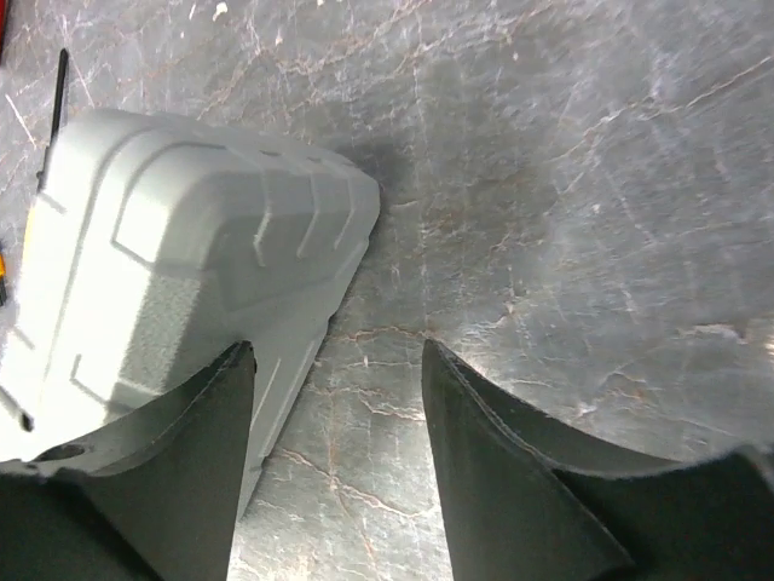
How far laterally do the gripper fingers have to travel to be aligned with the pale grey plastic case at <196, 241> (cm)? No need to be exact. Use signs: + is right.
-3
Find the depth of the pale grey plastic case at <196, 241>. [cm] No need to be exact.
11
